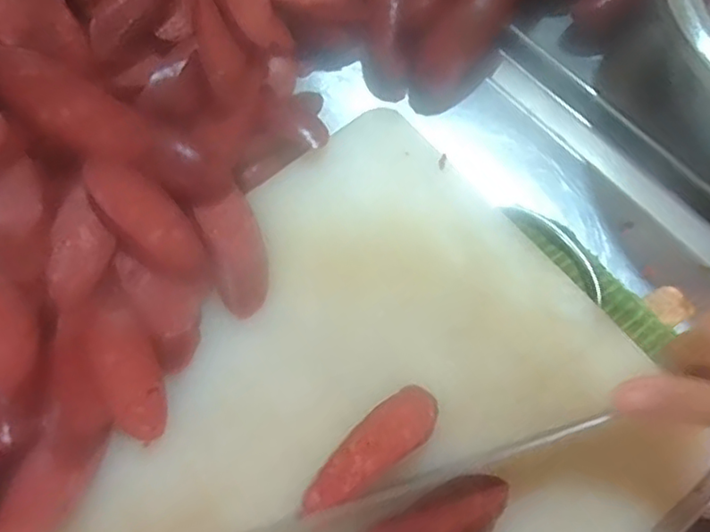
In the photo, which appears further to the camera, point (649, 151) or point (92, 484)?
point (649, 151)

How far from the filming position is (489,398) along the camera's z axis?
1.138 ft

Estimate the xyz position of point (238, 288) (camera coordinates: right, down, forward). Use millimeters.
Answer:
(-70, 14, 375)

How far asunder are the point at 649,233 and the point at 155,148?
0.317m

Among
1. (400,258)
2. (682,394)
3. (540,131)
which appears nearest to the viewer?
(682,394)

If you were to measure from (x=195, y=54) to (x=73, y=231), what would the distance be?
13.6 cm

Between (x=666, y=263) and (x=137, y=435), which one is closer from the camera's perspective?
(x=137, y=435)

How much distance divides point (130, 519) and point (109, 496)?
0.058 ft

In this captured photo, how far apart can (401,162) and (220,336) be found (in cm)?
16.0

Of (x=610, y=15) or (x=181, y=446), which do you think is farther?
(x=610, y=15)

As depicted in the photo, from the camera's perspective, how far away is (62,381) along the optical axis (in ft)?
1.100

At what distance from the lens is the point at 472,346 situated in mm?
361

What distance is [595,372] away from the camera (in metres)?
0.347

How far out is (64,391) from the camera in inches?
13.20

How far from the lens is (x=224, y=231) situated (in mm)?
382

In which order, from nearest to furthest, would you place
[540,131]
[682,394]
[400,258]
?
[682,394] → [400,258] → [540,131]

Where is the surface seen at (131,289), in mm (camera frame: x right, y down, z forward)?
(-127, 13, 352)

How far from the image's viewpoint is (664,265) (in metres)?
0.404

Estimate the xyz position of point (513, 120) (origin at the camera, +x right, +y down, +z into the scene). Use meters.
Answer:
(0.110, -0.101, 0.431)

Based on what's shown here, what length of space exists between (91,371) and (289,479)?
0.123 m

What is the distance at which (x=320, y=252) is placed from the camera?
385mm

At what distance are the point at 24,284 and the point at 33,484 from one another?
0.343 ft

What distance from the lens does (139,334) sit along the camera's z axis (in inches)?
13.63
